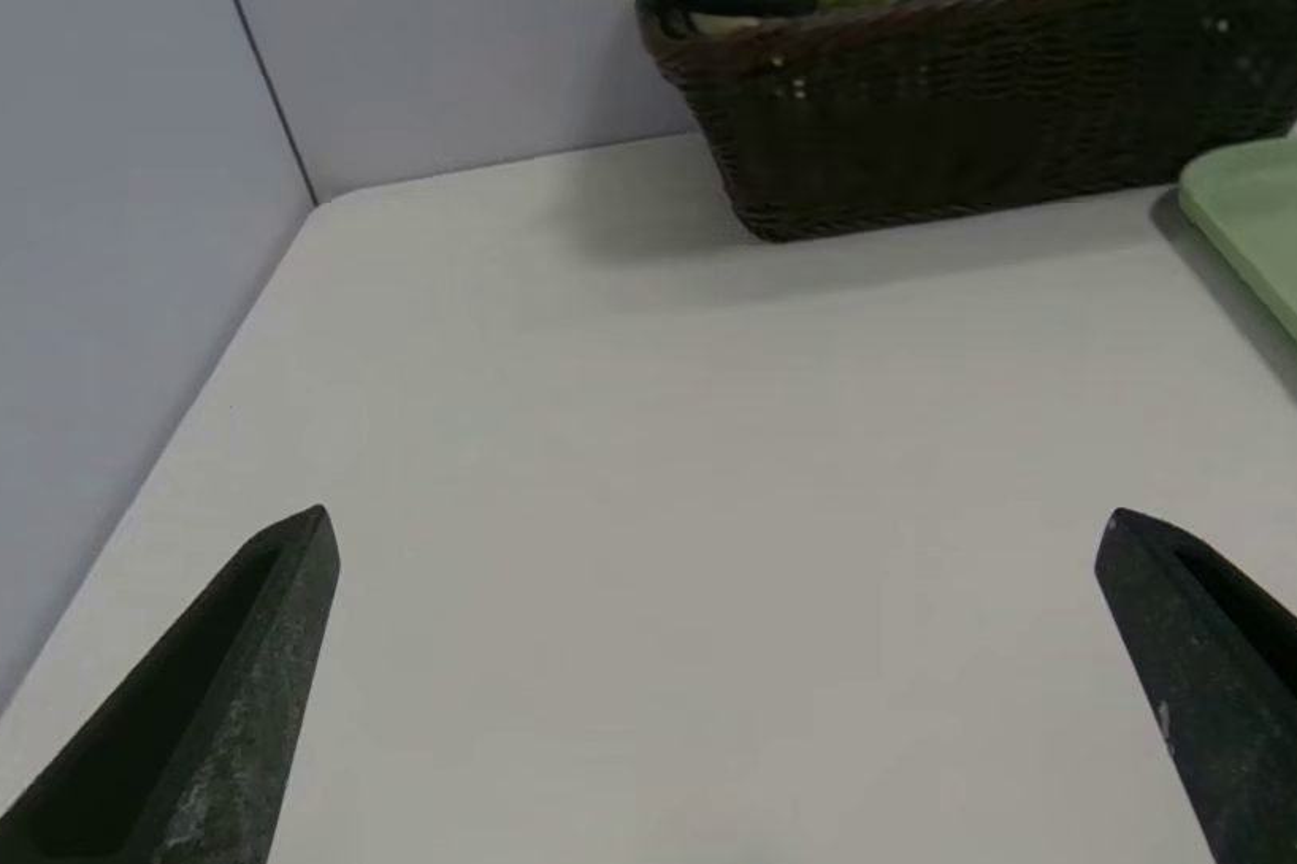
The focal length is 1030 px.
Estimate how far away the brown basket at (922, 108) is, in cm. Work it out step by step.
Real size ≈ 24.0 cm
Opposite edges: (698, 120), (1293, 120)
Apparent size = 1293 − 698 = 595 px
Distance = focal length × real size ÷ apparent size = 1030 × 24.0 ÷ 595 = 41.5 cm
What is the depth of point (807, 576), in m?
0.307
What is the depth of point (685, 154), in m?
0.551
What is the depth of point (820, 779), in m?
0.257
